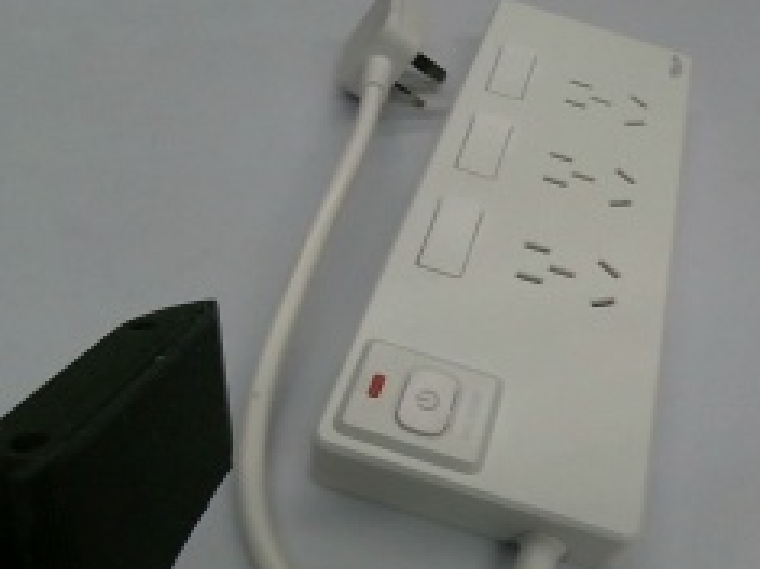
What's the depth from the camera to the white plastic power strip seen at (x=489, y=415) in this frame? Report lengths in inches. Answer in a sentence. The distance between the lens and the white plastic power strip seen at (x=489, y=415) is 7.3 inches.
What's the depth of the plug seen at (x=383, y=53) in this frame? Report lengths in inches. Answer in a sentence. The distance between the lens and the plug seen at (x=383, y=53) is 10.1 inches.
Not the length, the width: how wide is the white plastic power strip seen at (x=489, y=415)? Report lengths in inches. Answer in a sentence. From the image, the width of the white plastic power strip seen at (x=489, y=415) is estimated at 3.3 inches.
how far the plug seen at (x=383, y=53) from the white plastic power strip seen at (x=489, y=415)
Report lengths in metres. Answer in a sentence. Measured point to point, the plug seen at (x=383, y=53) and the white plastic power strip seen at (x=489, y=415) are 0.147 metres apart.
